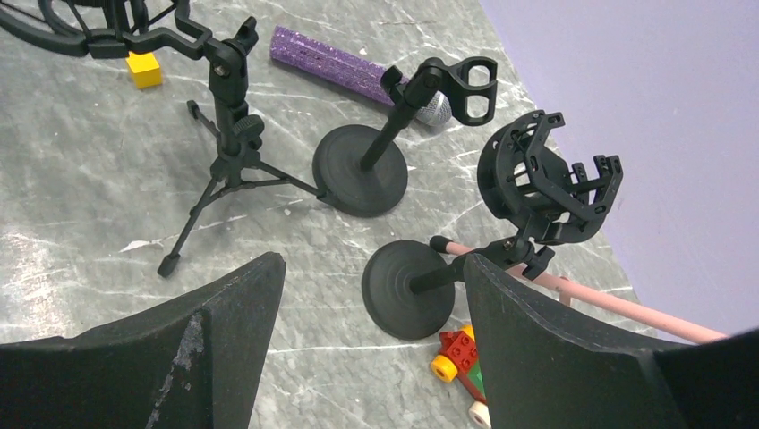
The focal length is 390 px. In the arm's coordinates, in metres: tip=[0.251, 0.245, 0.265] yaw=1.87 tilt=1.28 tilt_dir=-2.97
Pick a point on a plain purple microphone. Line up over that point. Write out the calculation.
Plain purple microphone: at (307, 54)
Going straight down, the gripper lands at: (278, 326)
Error right in the picture ≈ -0.004 m
Error up in the picture ≈ 0.304 m
Picture right, in the arm's axes = (cos(yaw), sin(yaw)) = (cos(1.87), sin(1.87)) = (-0.295, 0.956)
Picture up, in the arm's axes = (-sin(yaw), cos(yaw)) = (-0.956, -0.295)
Move = error right × picture right + error up × picture up = -0.004 × (-0.295, 0.956) + 0.304 × (-0.956, -0.295) = (-0.289, -0.094) m
New position = tip + move = (0.251, 0.245) + (-0.289, -0.094) = (-0.038, 0.151) m
Distance to move = √((-0.289)² + (-0.094)²) = 0.304 m
Already lined up (within 0.02 m)? 0.304 ≥ 0.02, so no
